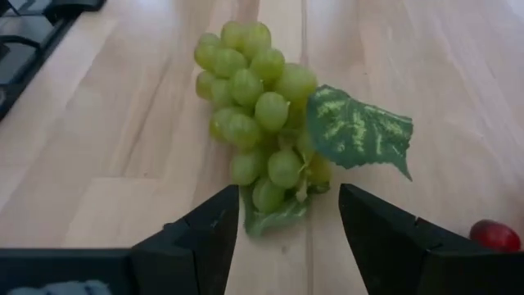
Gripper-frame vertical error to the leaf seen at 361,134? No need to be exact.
2 centimetres up.
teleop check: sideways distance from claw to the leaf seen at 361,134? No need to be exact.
3 centimetres to the right.
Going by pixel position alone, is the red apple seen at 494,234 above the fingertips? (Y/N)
N.
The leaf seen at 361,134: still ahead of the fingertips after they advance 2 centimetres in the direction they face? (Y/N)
N.
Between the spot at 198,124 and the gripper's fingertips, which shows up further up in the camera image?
The spot at 198,124.
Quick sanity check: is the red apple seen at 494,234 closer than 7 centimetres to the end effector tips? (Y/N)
N.
